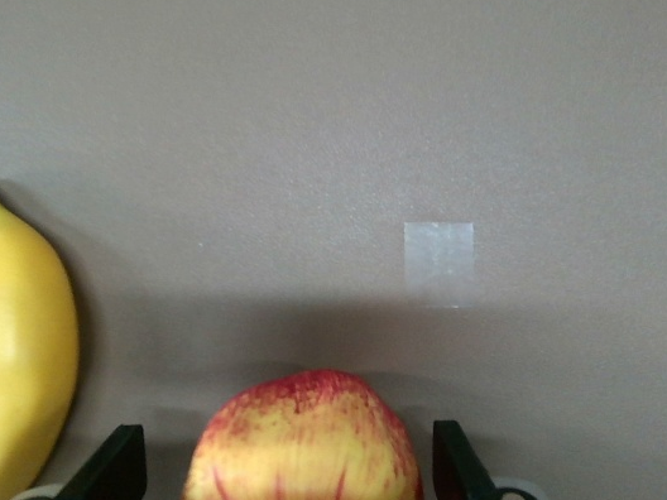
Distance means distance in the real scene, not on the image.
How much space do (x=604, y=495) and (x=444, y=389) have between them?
0.204 feet

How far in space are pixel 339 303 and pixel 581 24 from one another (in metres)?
0.126

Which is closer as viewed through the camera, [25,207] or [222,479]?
[222,479]

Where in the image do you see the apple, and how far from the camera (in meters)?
(305, 471), 0.117 meters

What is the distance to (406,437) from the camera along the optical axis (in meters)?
0.137

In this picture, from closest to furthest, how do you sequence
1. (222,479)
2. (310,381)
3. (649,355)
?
(222,479)
(310,381)
(649,355)

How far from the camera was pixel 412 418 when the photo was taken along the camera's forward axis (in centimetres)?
16.7

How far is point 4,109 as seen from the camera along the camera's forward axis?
0.594ft

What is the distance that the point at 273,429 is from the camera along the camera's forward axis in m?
0.123

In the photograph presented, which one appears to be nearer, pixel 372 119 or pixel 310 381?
pixel 310 381

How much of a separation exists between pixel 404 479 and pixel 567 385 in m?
0.074

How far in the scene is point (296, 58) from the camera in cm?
17.3

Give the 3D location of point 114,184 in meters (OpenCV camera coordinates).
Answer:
(-0.081, -0.024, 0.177)

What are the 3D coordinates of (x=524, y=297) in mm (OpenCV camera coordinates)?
(64, 16, 166)

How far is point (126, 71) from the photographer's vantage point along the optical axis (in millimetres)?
177

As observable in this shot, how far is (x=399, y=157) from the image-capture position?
0.557 ft

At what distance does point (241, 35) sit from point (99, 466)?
0.145 m

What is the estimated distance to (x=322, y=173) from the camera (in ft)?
0.563
